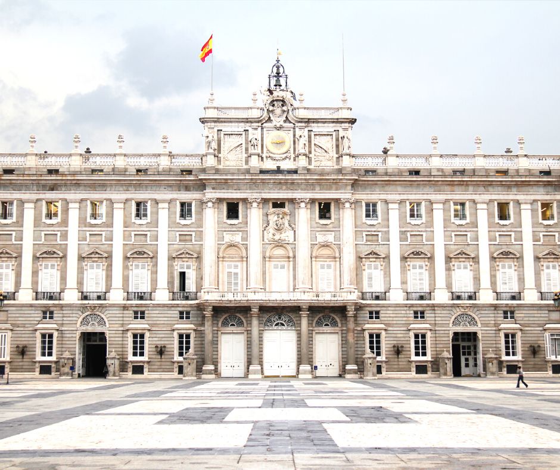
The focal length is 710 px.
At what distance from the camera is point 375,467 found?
1377cm

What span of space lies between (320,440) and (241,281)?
39117 mm

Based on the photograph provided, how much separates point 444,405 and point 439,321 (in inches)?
1194

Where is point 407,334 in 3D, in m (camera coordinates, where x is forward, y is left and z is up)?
(55.75, -10.03, -7.83)

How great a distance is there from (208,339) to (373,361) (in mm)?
12665

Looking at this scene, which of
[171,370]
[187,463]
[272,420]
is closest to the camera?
[187,463]

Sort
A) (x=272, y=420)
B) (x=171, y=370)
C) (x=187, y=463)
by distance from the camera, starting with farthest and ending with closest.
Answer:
(x=171, y=370)
(x=272, y=420)
(x=187, y=463)

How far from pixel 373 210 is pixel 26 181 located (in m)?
27.9

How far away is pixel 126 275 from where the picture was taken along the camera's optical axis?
2216 inches

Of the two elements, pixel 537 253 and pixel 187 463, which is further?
pixel 537 253

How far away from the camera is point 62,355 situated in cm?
5469

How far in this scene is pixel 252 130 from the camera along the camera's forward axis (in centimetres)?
5762

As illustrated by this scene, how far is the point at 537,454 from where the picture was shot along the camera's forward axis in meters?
15.2

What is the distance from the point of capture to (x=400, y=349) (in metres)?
55.4

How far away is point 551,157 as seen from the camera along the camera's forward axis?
5906 centimetres

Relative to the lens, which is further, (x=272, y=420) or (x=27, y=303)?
(x=27, y=303)

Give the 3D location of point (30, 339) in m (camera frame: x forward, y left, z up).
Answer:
(54.91, 19.27, -8.04)

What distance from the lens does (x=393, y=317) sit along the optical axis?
5594 centimetres

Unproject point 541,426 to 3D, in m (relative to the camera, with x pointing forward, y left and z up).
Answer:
(20.08, -7.40, -5.40)

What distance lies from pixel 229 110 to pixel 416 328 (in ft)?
75.4

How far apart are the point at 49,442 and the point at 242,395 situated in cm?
1655

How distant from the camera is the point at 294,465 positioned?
1401cm

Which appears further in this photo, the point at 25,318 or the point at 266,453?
the point at 25,318
